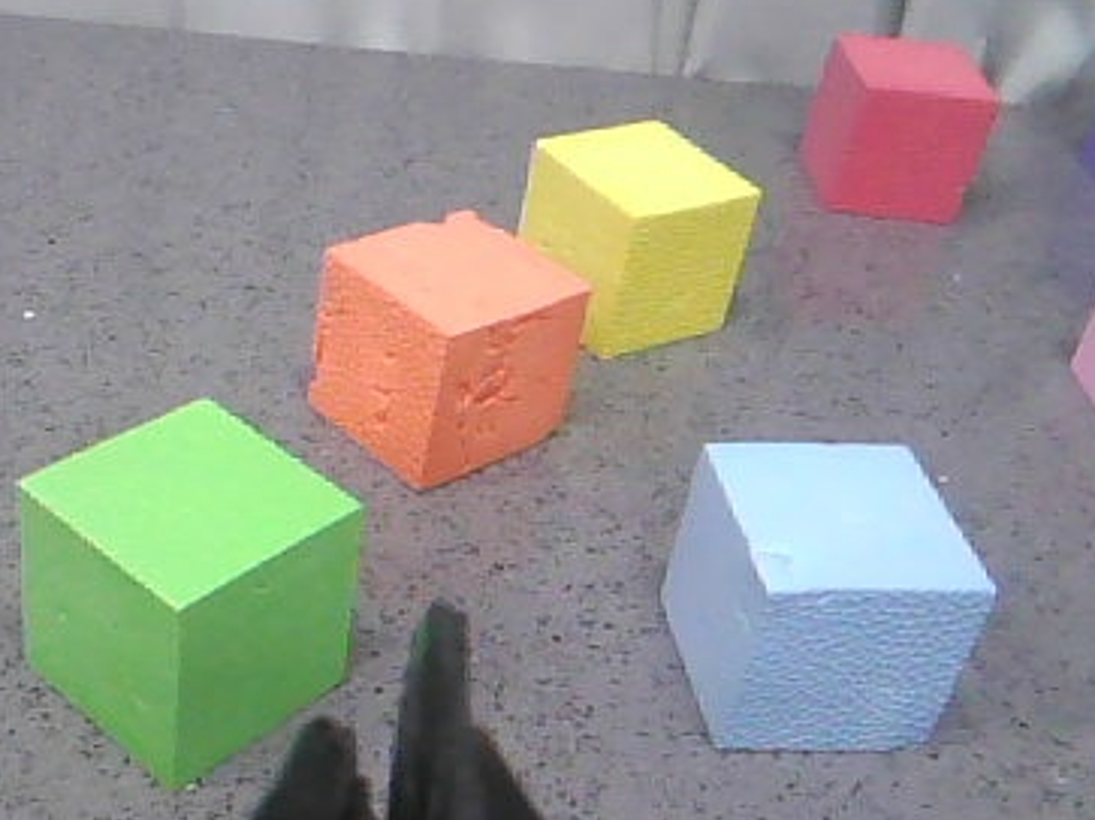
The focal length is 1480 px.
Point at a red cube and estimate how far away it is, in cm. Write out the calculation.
Pixel: (900, 110)
Edge pixels: (878, 214), (921, 41)
Apparent size = sqrt((921 - 878)**2 + (214 - 41)**2) = 178 px
Actual size ~ 7.9 cm
Distance = focal length * actual size / apparent size = 1480 * 7.9 / 178 = 65.7 cm
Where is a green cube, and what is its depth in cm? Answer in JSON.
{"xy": [188, 562], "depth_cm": 33.8}
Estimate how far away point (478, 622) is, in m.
0.425
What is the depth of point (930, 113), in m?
0.634
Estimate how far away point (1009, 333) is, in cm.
59.4
